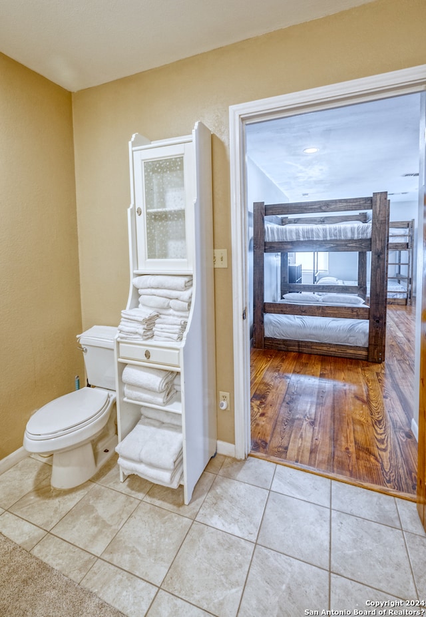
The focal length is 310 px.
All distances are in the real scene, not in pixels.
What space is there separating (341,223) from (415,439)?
263 centimetres

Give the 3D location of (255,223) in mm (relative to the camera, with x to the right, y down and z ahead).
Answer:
(558, -1099, 4023)

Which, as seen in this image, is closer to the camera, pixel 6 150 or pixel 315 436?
pixel 6 150

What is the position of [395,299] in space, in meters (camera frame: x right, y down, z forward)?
(4.40, -0.21, 7.48)

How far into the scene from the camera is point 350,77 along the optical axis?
4.79 feet

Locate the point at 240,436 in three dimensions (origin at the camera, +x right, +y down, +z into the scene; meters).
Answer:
(0.17, 0.78, 1.89)

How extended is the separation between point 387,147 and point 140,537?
436 centimetres

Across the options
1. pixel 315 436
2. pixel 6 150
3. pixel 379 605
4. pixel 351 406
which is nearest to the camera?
pixel 379 605

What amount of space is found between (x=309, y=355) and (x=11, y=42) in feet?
12.6

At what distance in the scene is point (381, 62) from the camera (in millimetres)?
1405

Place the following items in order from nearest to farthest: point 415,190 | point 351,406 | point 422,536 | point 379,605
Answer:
1. point 379,605
2. point 422,536
3. point 351,406
4. point 415,190

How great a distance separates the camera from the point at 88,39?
161 cm

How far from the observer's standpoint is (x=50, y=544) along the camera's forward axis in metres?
1.37

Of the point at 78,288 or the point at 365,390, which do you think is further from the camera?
the point at 365,390

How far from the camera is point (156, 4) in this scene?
1.39 m

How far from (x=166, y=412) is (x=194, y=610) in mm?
823

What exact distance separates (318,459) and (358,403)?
963 mm

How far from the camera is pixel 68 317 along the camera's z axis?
7.20 feet

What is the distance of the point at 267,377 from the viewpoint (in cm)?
326

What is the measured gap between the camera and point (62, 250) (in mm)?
2117

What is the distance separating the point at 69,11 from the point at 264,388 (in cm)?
290

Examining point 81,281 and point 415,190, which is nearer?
point 81,281

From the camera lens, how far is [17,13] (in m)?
1.43
